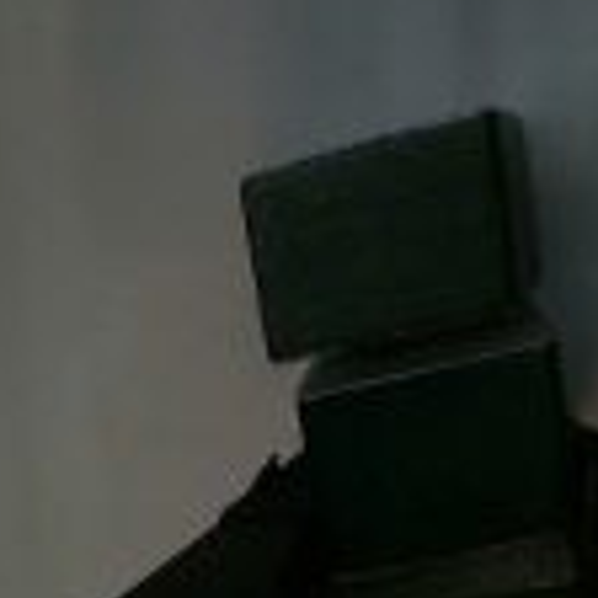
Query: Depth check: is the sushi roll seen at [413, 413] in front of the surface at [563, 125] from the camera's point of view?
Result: Yep.
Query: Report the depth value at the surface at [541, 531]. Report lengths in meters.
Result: 0.101 meters.
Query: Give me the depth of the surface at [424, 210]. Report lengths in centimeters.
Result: 10.3 centimeters.
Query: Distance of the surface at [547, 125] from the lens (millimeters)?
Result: 139 millimeters.
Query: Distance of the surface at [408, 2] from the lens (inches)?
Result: 5.6 inches.
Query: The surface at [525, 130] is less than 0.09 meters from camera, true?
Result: Nope.
